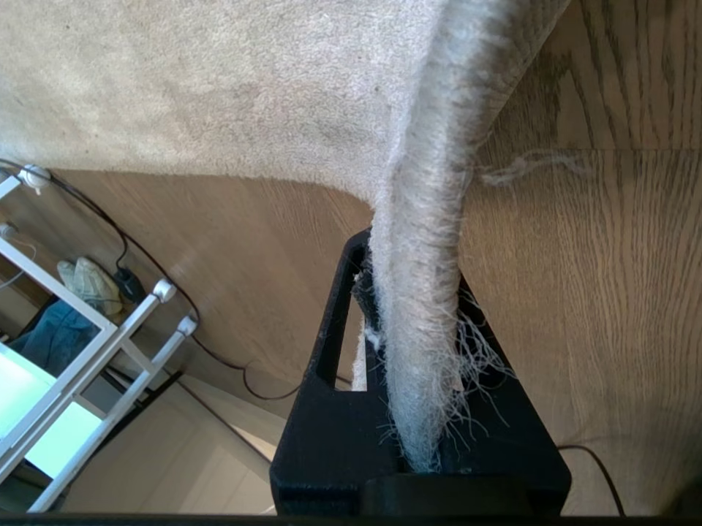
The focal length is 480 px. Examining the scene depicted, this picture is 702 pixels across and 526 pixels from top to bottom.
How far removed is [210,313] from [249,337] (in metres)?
0.113

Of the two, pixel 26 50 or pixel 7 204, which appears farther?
pixel 7 204

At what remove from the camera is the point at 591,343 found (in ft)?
1.692

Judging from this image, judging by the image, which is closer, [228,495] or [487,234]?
[487,234]

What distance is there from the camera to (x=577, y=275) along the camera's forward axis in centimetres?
45.0

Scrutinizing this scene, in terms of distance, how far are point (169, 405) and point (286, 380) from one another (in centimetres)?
111.7

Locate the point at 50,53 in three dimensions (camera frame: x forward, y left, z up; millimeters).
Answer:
(601, 379, 263)

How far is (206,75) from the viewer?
0.485 meters

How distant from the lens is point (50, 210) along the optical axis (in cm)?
116.4

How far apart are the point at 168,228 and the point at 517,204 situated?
656mm

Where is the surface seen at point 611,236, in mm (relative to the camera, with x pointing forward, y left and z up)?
(397, -218, 22)

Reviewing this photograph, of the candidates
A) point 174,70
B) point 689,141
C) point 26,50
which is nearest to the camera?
point 689,141

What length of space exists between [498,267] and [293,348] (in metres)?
0.623

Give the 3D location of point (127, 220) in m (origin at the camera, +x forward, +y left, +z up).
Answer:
(0.942, 0.441, 0.082)

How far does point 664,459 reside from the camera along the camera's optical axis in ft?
2.021

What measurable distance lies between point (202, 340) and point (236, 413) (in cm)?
90.1

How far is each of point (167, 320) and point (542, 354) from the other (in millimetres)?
1112

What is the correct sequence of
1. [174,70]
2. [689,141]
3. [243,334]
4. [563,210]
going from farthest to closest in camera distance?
[243,334] > [174,70] > [563,210] > [689,141]

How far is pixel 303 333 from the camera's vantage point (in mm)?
924

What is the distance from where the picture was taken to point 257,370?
1.322 metres

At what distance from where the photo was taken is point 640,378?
20.41 inches

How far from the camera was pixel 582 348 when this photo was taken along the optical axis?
527 millimetres

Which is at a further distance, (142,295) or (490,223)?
(142,295)
